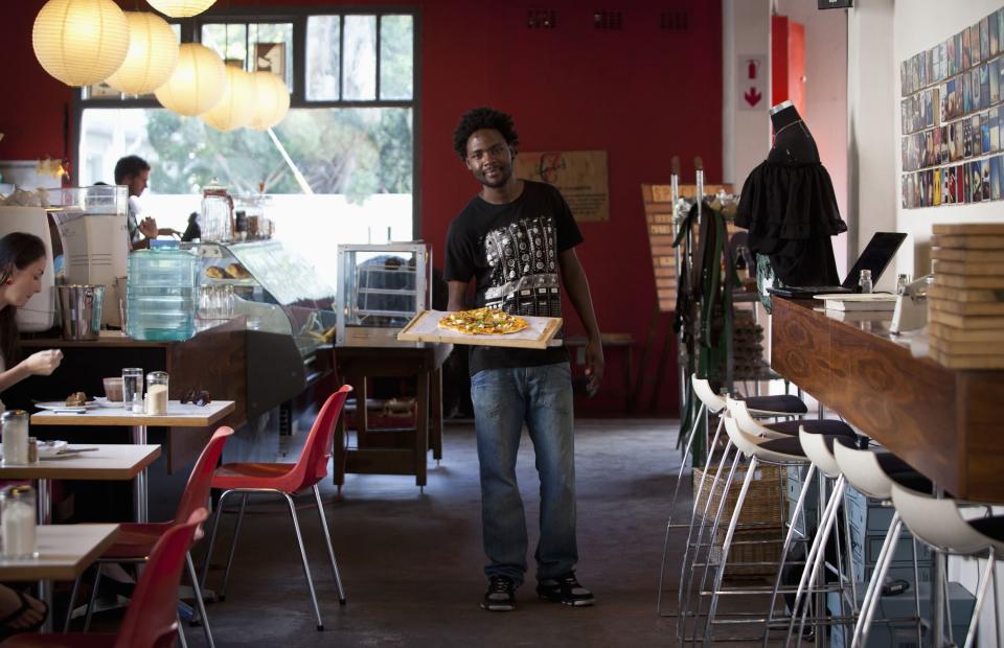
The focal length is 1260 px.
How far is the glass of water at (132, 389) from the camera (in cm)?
468.4
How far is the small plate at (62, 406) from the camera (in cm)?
466.4
